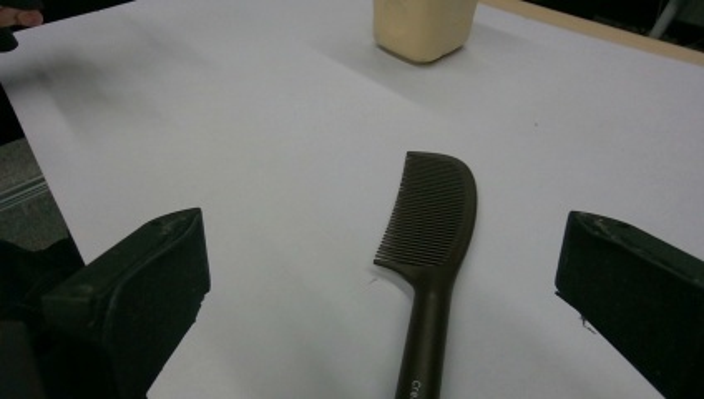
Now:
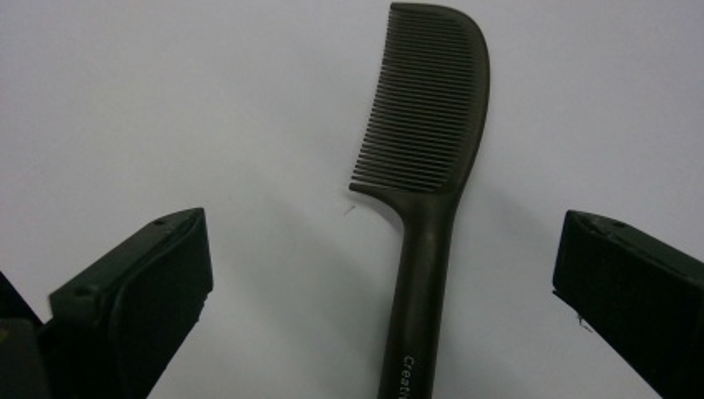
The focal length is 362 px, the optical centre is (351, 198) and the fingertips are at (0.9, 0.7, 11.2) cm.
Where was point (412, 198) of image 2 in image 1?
[419, 269]
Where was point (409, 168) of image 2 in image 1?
[417, 251]
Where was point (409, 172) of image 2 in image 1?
[417, 253]
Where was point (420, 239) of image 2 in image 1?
[426, 297]
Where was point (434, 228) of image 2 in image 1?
[436, 289]
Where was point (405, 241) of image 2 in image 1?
[415, 302]
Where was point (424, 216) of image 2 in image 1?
[428, 281]
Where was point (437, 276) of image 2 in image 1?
[441, 322]
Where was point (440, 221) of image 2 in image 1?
[441, 285]
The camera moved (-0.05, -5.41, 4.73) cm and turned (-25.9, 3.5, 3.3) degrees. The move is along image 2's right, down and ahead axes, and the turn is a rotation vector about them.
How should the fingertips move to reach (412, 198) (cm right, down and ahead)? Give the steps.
Match in image 1: (419, 269)
Lens distortion: small
With the camera's turn undone = (419, 269) rotated by (25.9, -3.5, -3.3) degrees = (396, 99)
Disparity in y = 99 − 198 = -99 px
Pixels from centre = 99 − 198 = -99 px
Depth = (focal length × move down − pixels from centre × move ahead) / disparity = (362 × (-5.41) − (-99) × 4.73) / (-99) = (-1958.42 − (-468.27)) / (-99) = -1490.15 / (-99) = 15.1 cm
Right of the camera = (x − centre x) × depth / focal length = (412 − 351) × 15.1 / 362 = 2.5 cm
Down from the camera = (y − centre y) × depth / focal length = (198 − 198) × 15.1 / 362 = 0.0 cm
From the fingertips = (right, down, depth) − fingertips = (2.5, 0.0, 15.1) − (0.9, 0.7, 11.2) = (1.6, -0.7, 3.9) cm
Between the fingers? no
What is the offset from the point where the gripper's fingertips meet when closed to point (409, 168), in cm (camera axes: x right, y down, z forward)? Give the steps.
Match in image 1: (417, 251)
Lens distortion: small
With the camera's turn undone = (417, 251) rotated by (25.9, -3.5, -3.3) degrees = (394, 80)
Disparity in y = 80 − 168 = -88 px
Pixels from centre = 80 − 198 = -118 px
Depth = (focal length × move down − pixels from centre × move ahead) / disparity = (362 × (-5.41) − (-118) × 4.73) / (-88) = (-1958.42 − (-558.14)) / (-88) = -1400.28 / (-88) = 15.9 cm
Right of the camera = (x − centre x) × depth / focal length = (409 − 351) × 15.9 / 362 = 2.5 cm
Down from the camera = (y − centre y) × depth / focal length = (168 − 198) × 15.9 / 362 = -1.3 cm
From the fingertips = (right, down, depth) − fingertips = (2.5, -1.3, 15.9) − (0.9, 0.7, 11.2) = (1.6, -2.0, 4.7) cm
Between the fingers? no
